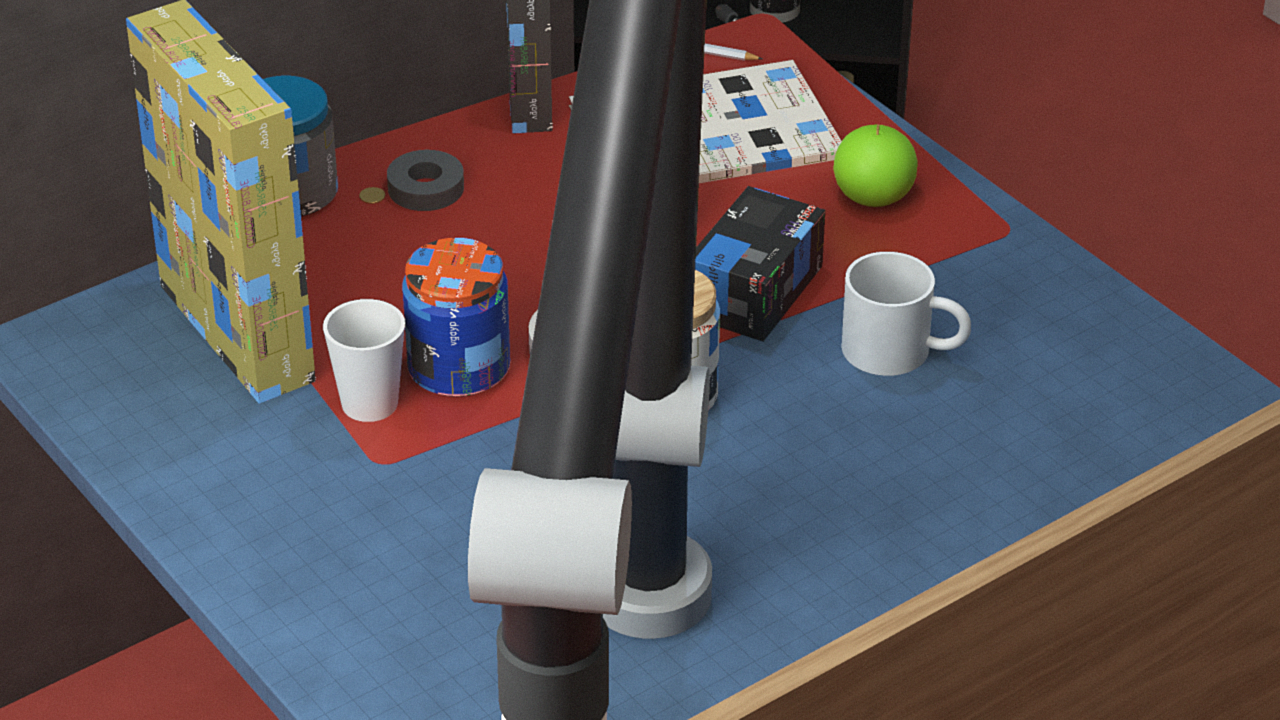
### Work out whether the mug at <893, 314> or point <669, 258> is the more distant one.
The mug at <893, 314>.

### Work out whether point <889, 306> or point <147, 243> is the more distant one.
Point <147, 243>.

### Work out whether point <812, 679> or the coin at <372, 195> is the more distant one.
The coin at <372, 195>.

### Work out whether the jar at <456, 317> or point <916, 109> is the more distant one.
Point <916, 109>.

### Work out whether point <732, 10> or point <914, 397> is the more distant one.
Point <732, 10>.

